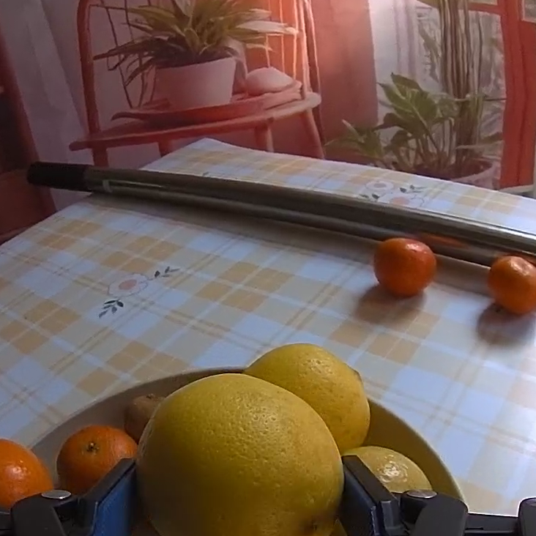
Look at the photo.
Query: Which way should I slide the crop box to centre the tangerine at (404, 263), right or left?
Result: right
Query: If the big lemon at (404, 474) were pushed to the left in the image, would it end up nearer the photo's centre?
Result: yes
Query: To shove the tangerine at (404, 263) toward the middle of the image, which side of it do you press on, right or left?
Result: right
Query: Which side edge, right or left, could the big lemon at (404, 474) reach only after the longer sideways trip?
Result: left
